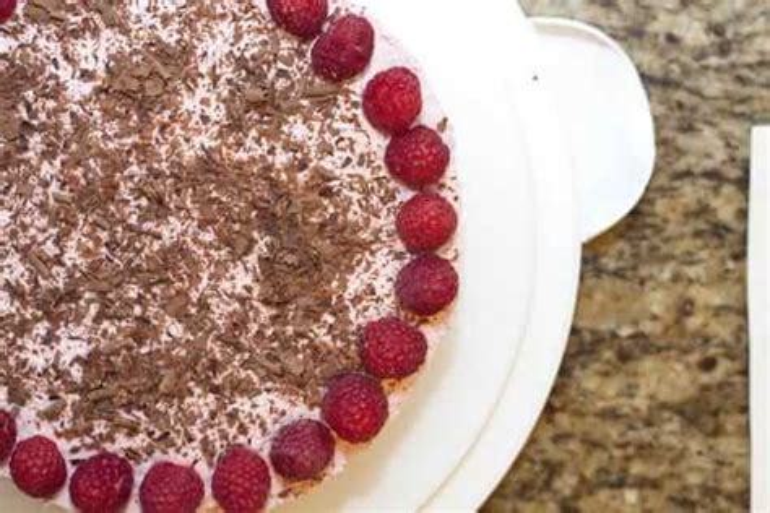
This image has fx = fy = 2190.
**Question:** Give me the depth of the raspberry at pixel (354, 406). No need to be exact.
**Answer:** Approx. 26 inches.

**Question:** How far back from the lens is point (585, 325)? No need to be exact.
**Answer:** Approx. 29 inches.

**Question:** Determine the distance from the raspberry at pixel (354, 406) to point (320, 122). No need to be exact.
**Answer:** Approx. 3 inches.

